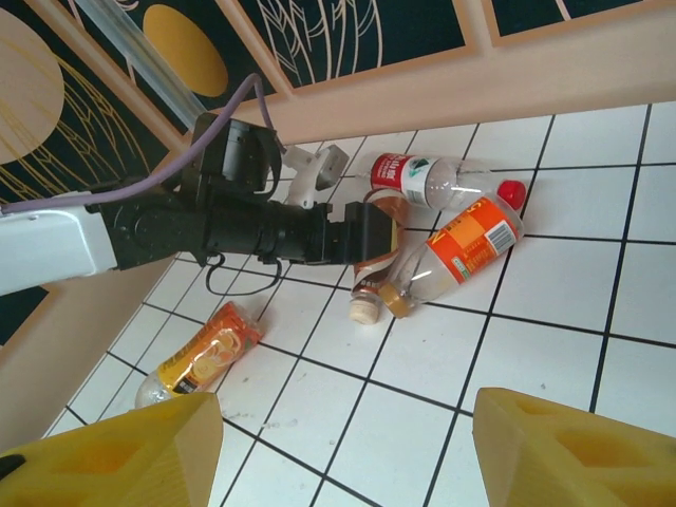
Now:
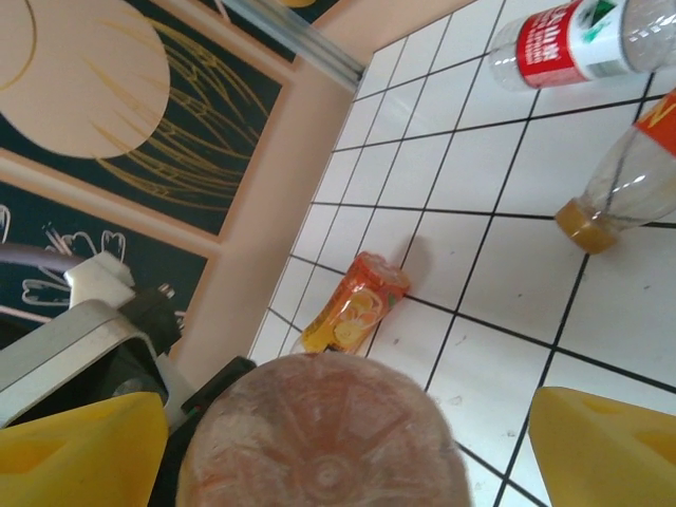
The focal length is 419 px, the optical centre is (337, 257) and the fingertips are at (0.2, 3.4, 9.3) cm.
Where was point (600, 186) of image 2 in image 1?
[406, 275]
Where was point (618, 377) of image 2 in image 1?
[402, 397]
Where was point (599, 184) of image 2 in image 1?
[405, 273]
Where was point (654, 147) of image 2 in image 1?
[434, 256]
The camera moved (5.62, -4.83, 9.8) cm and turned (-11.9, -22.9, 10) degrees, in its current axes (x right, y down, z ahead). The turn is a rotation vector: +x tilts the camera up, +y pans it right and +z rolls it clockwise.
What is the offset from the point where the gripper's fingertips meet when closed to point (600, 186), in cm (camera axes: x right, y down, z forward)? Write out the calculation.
Match in image 1: (406, 275)
Lens distortion: small
Corrected for the turn = (406, 275) rotated by (11.9, 22.9, -10) degrees = (598, 151)
Disparity in y = 151 - 186 = -35 px
Pixels from centre = 151 - 257 = -106 px
Depth = (focal length * move down - pixels from centre * move ahead) / disparity = (419 * (-4.83) - (-106) * 9.8) / (-35) = (-2023.77 - (-1038.8)) / (-35) = -984.97 / (-35) = 28.1 cm
Right of the camera ~ 17.9 cm
Down from the camera ~ -4.8 cm
Offset = (right, down, depth) - fingertips = (17.9, -4.8, 28.1) - (0.2, 3.4, 9.3) = (17.7, -8.2, 18.8) cm
Between the fingers? no
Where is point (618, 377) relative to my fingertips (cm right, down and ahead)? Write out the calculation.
Match in image 1: (402, 397)
Lens distortion: small
Corrected for the turn = (402, 397) rotated by (11.9, 22.9, -10) degrees = (608, 289)
Disparity in y = 289 - 377 = -88 px
Pixels from centre = 289 - 257 = 32 px
Depth = (focal length * move down - pixels from centre * move ahead) / disparity = (419 * (-4.83) - 32 * 9.8) / (-88) = (-2023.77 - 313.6) / (-88) = -2337.37 / (-88) = 26.6 cm
Right of the camera ~ 18.1 cm
Down from the camera ~ 7.7 cm
Offset = (right, down, depth) - fingertips = (18.1, 7.7, 26.6) - (0.2, 3.4, 9.3) = (17.9, 4.3, 17.3) cm
Between the fingers? no
